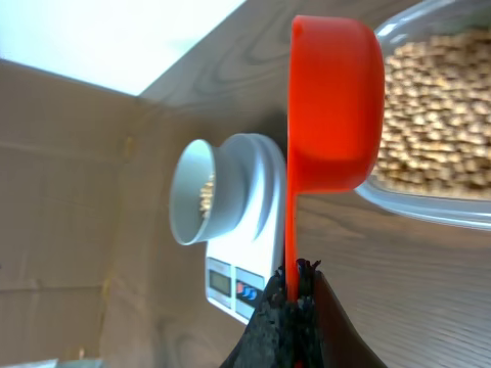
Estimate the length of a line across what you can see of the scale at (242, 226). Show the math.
True span ≈ 21.9 cm
Edge pixels: (223, 310), (230, 137)
Apparent span = √((230 - 223)² + (310 - 137)²) = 173 px
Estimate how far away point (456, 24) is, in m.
0.181
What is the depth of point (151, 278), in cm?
70.0
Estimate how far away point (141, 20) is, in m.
0.633
